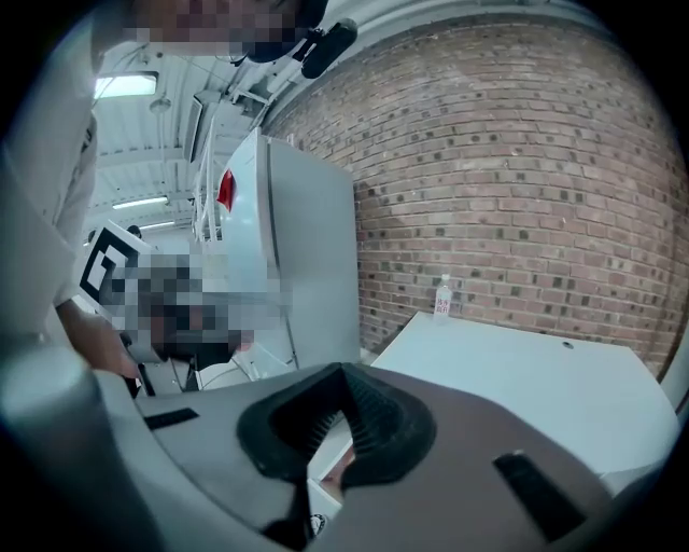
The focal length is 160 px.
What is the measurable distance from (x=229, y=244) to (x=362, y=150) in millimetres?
832

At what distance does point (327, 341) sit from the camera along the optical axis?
755mm

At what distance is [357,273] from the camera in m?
0.978

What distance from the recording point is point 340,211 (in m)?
0.726

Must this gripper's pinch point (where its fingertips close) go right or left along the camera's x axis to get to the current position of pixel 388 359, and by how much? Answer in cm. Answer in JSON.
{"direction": "right", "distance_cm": 15.0}

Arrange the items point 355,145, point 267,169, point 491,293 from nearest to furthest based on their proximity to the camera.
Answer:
point 267,169
point 491,293
point 355,145

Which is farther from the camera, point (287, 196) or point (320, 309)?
point (320, 309)

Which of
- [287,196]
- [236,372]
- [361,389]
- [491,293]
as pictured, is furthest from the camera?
[236,372]

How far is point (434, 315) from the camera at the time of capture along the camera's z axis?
64.8 centimetres

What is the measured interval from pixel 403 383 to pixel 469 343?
623 mm

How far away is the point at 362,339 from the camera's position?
108.5 centimetres

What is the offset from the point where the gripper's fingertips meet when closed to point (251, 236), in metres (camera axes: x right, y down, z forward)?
(-0.290, -0.201, 0.365)

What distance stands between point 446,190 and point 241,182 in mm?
794

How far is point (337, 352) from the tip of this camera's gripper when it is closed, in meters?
0.791

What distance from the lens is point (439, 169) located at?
0.560m

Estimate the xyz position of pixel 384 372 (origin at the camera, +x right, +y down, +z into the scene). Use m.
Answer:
(0.025, 0.055, 0.090)

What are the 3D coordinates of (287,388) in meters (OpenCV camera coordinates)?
(-0.028, 0.053, 0.071)

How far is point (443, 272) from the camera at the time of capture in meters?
0.674

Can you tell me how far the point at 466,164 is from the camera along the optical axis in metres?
0.486

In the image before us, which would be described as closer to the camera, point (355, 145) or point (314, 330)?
point (314, 330)

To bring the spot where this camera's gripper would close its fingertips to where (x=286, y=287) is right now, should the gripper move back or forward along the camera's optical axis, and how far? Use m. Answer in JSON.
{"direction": "forward", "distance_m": 0.434}

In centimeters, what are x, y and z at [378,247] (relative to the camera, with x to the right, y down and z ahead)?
(18.6, -18.9, 85.0)

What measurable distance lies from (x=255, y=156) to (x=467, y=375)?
35.10 inches

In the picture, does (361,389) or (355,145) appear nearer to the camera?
(361,389)

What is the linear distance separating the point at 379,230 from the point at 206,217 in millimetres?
1185

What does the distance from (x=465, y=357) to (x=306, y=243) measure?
68.4cm

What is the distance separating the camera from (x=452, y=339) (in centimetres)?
53.7
